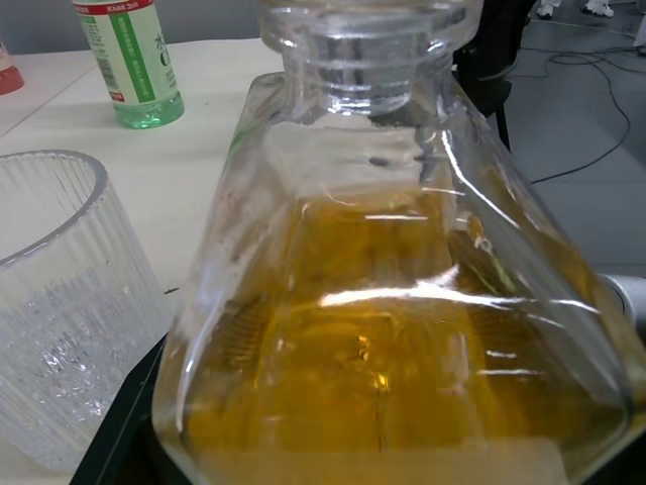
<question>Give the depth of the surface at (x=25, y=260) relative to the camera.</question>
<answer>Depth: 9.2 cm.</answer>
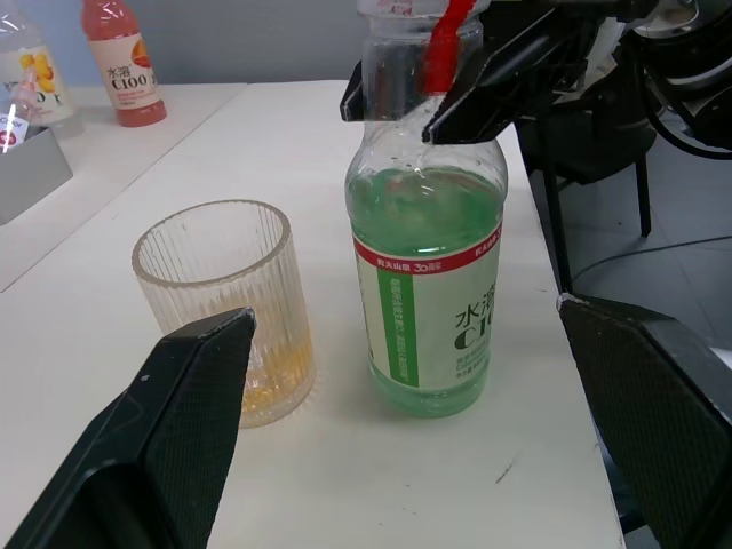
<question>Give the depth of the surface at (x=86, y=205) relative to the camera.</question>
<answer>Depth: 42.9 cm.</answer>
